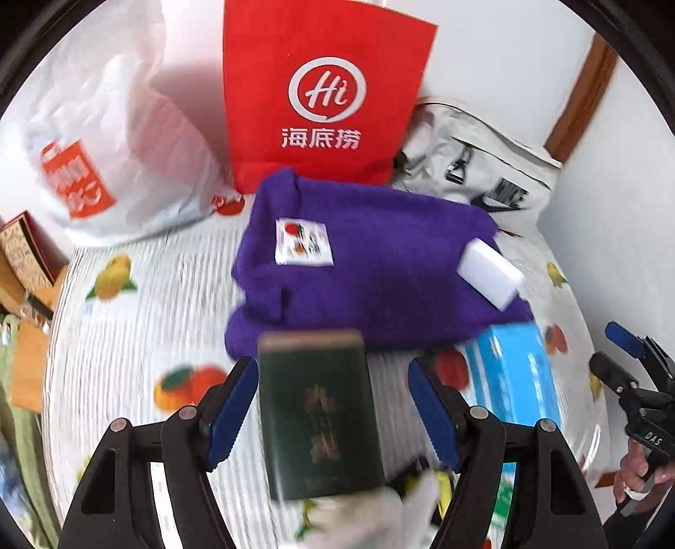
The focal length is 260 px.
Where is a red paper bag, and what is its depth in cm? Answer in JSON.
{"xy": [321, 93], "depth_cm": 22.1}
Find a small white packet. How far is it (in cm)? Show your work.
Pixel: (303, 243)
Edge pixels: (276, 241), (329, 243)
Size in the image = sqrt((329 - 276)^2 + (243 - 241)^2) = 53 px
Real size ≈ 6.2 cm
Distance = focal length * real size / size in the image = 260 * 6.2 / 53 = 30.4 cm
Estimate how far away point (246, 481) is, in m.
0.170
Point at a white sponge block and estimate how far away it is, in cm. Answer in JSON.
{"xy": [490, 273], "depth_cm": 27.4}
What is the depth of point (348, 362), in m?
0.177
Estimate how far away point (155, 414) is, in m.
0.180
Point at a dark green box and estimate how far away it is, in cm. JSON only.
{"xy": [317, 414], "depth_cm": 15.5}
